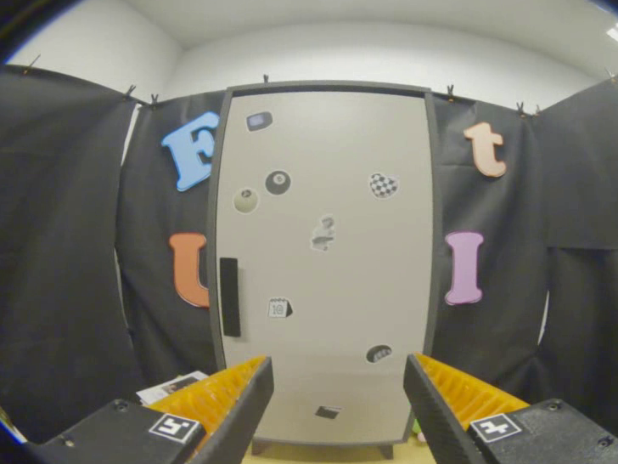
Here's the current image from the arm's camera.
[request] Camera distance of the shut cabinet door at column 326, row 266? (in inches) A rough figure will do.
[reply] It's 18 inches away.
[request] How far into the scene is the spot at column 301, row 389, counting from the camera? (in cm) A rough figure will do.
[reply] About 45 centimeters.
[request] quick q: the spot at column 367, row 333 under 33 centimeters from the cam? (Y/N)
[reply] N
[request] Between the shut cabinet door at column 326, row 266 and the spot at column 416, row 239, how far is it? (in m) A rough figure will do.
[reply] I get 0.16 meters.
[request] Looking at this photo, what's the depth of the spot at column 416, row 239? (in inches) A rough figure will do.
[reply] Around 17 inches.
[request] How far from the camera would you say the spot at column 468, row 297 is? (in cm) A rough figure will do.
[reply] About 96 centimeters from the camera.
